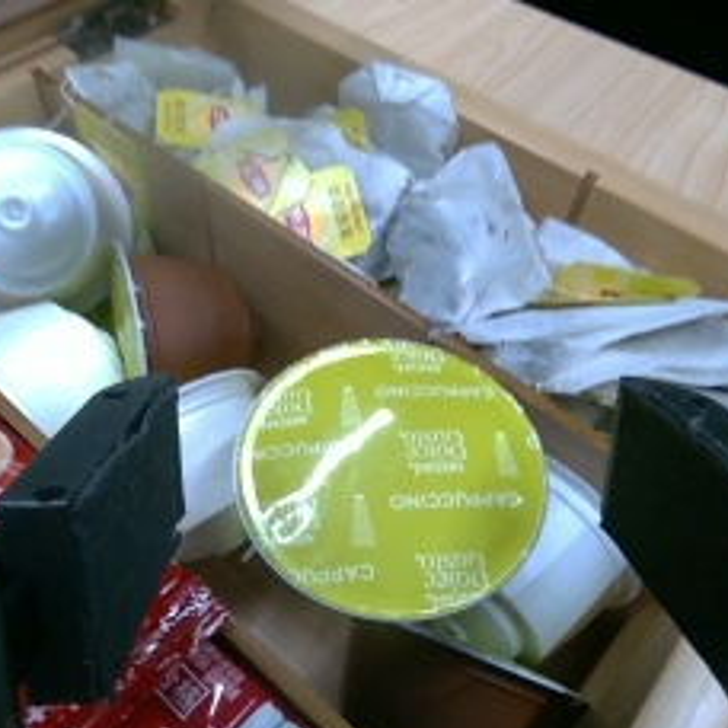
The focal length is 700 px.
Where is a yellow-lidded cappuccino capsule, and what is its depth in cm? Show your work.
Position in the image: (391, 477)
Edge pixels: (237, 480), (547, 480)
Span in pixels = 547 − 237 = 310 px
True span ≈ 5.2 cm
Distance from the camera = focal length × true span ÷ span in pixels = 700 × 5.2 ÷ 310 = 11.7 cm
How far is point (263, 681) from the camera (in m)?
0.108
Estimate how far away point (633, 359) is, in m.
0.143
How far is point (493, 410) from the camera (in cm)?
12.5
